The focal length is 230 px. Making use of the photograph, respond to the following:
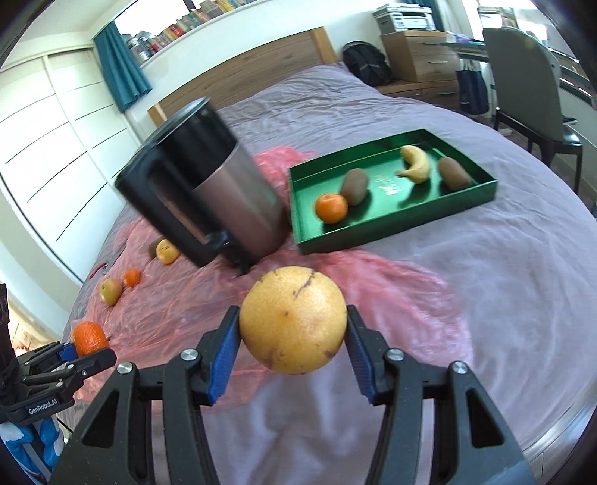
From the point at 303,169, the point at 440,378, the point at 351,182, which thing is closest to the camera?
the point at 440,378

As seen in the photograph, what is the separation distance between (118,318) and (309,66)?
1874mm

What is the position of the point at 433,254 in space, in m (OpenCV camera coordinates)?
(0.152, 0.004, 0.213)

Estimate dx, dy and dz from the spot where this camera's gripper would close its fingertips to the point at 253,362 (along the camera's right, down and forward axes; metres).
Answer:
(-0.040, 0.078, 0.085)

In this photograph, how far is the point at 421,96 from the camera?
1190 millimetres

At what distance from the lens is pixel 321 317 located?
9.1cm

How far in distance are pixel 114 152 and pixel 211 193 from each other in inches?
70.49

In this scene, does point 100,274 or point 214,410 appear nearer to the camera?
point 214,410

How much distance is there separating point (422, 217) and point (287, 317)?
234 millimetres

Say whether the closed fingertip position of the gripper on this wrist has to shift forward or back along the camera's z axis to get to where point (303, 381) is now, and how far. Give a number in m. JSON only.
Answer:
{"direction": "forward", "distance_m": 0.055}

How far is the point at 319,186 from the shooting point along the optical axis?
0.40 metres

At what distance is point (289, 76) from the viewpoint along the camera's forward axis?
1.38m

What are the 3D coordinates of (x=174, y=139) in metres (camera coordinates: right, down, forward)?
(-0.123, -0.117, 0.198)

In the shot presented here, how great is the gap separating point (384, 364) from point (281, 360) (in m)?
0.04

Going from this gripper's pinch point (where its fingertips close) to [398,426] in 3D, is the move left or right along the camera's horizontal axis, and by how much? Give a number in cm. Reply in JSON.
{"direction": "right", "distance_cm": 2.8}

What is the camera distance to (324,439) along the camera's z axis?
14.3 cm

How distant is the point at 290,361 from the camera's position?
89 millimetres

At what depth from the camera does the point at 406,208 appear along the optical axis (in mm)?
241

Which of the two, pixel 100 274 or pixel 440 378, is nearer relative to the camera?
pixel 440 378

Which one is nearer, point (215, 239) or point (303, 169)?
point (215, 239)

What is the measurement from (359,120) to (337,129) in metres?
0.08

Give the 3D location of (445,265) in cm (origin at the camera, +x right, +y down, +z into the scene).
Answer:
(15.8, 1.5, 19.8)

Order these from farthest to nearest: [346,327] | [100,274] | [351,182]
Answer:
[100,274]
[351,182]
[346,327]

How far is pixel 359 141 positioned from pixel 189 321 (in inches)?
18.87

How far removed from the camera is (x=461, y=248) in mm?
201

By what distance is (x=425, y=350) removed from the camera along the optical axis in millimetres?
150

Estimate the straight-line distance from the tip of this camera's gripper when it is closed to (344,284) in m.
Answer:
0.10
